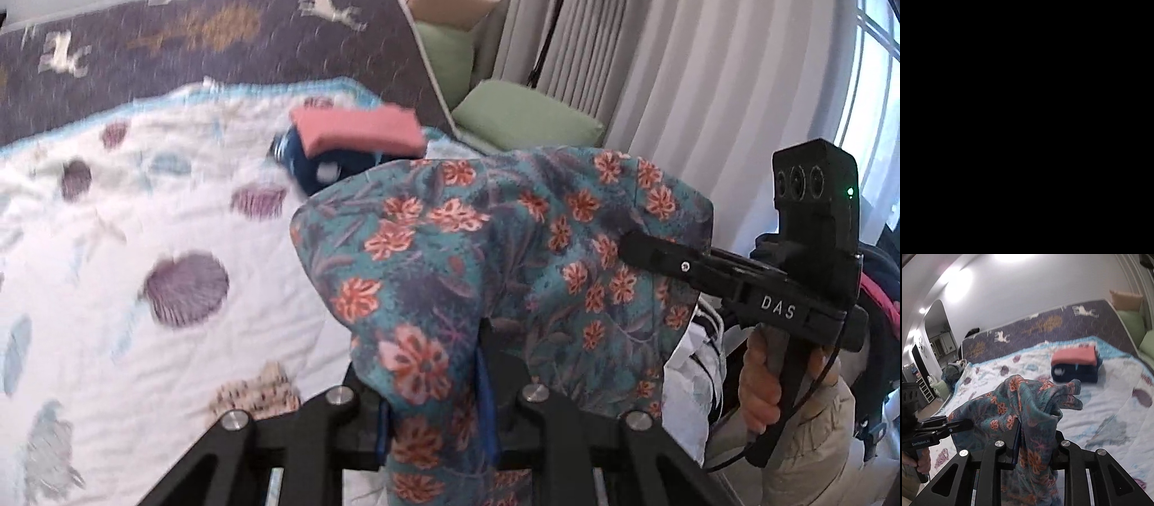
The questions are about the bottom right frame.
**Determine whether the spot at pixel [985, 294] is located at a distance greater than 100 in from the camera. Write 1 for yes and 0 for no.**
0

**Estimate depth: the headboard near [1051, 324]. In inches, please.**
44.1 in

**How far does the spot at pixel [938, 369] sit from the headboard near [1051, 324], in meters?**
2.974 m

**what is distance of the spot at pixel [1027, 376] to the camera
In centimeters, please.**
66.4 cm

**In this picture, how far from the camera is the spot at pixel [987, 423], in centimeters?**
15.6 cm

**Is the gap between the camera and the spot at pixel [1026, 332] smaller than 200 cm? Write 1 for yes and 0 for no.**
1

